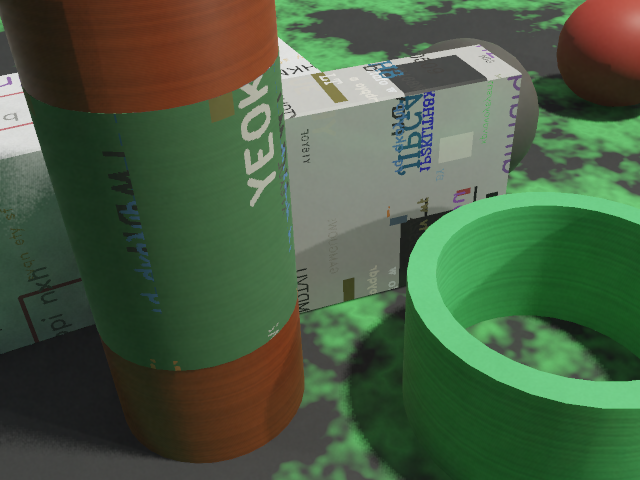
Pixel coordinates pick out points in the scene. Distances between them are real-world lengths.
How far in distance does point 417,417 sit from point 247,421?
5.0 cm

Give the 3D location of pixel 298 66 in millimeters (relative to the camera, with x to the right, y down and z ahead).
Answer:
(-8, -64, 262)

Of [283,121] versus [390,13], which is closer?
[283,121]

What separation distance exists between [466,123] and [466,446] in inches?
4.22

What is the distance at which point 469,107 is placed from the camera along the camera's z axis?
235 mm

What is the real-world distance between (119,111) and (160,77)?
0.01m

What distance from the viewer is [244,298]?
0.593 feet

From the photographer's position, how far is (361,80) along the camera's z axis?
23.4 centimetres

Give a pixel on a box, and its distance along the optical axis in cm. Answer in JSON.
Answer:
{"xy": [390, 162], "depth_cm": 23.7}

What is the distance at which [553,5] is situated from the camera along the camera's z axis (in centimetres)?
52.6

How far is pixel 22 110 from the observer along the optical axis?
24.1cm

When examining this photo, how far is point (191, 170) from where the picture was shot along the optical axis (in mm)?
154

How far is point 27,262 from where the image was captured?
0.24 meters

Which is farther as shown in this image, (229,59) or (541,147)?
(541,147)

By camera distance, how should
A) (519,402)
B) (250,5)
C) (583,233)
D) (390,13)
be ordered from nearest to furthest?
(250,5), (519,402), (583,233), (390,13)

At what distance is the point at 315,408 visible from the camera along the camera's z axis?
0.743ft

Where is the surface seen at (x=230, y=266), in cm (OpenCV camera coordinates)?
(-2.2, 0.6, 17.3)
